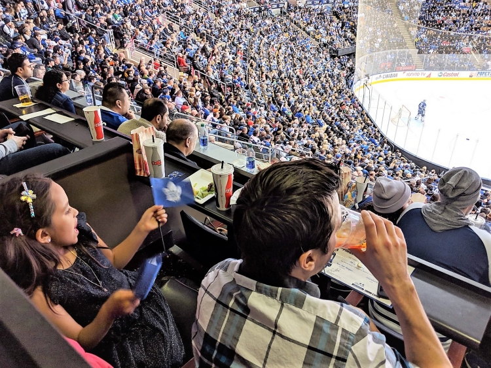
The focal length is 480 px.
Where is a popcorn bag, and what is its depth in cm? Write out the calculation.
Location: (140, 150)
Endpoints: (140, 176), (141, 127)
Size in pixels = √((141 - 140)² + (176 - 127)²) = 49 px
Physical size ≈ 19.1 cm
Depth = focal length · physical size / size in pixels = 480 · 19.1 / 49 = 187.1 cm
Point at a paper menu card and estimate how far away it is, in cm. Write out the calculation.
Location: (355, 274)
Endpoints: (330, 261), (391, 302)
Size in pixels = √((391 - 330)² + (302 - 261)²) = 73 px
Physical size ≈ 22.6 cm
Depth = focal length · physical size / size in pixels = 480 · 22.6 / 73 = 148.6 cm
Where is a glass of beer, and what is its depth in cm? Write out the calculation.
Location: (351, 231)
Endpoints: (349, 209), (352, 248)
Size in pixels = √((352 - 349)² + (248 - 209)²) = 39 px
Physical size ≈ 9.8 cm
Depth = focal length · physical size / size in pixels = 480 · 9.8 / 39 = 120.6 cm
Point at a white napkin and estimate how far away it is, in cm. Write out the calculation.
Location: (36, 114)
Endpoints: (19, 117), (54, 110)
Size in pixels = √((54 - 19)² + (117 - 110)²) = 36 px
Physical size ≈ 18.6 cm
Depth = focal length · physical size / size in pixels = 480 · 18.6 / 36 = 248.0 cm
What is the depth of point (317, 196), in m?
1.067
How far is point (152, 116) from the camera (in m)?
2.621
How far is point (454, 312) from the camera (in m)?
1.302
